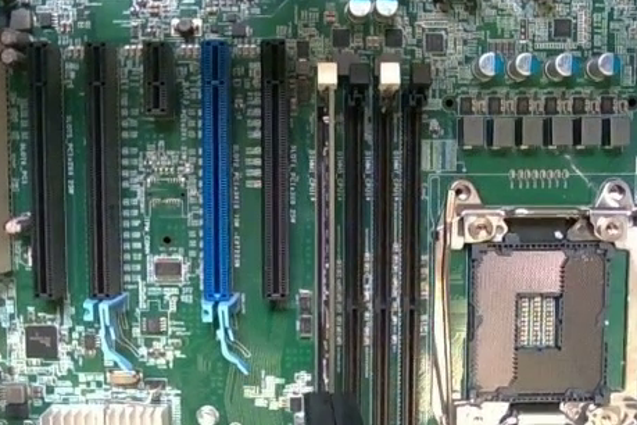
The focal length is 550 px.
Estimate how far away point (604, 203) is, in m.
0.197
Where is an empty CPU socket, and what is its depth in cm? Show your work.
Pixel: (536, 314)
Opposite edges: (538, 401), (540, 244)
Size in pixels = sqrt((540 - 538)^2 + (401 - 244)^2) = 157 px
Physical size: about 5.8 cm
Depth = focal length * physical size / size in pixels = 550 * 5.8 / 157 = 20.3 cm
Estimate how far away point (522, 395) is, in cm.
19.9
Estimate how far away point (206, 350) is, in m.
0.202
